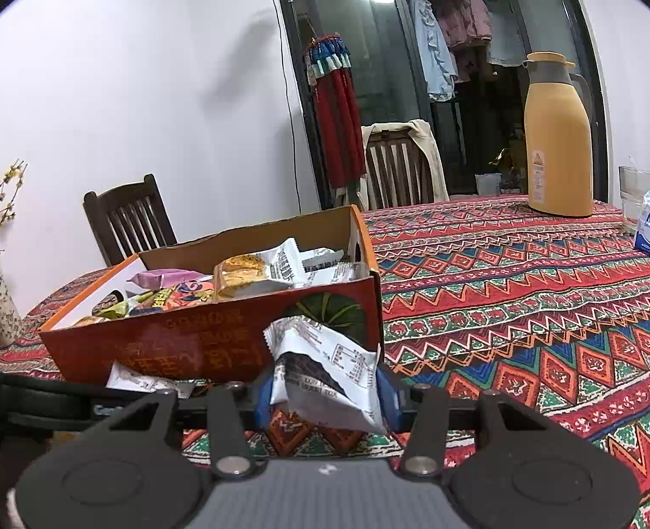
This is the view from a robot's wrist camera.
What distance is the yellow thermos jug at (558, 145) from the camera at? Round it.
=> 42 cm.
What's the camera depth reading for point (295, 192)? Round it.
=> 193 cm.
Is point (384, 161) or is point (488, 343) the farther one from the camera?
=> Point (384, 161).
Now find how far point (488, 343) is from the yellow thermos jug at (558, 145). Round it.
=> 44 cm.
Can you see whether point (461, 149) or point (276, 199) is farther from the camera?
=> Point (461, 149).
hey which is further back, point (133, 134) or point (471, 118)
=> Point (471, 118).
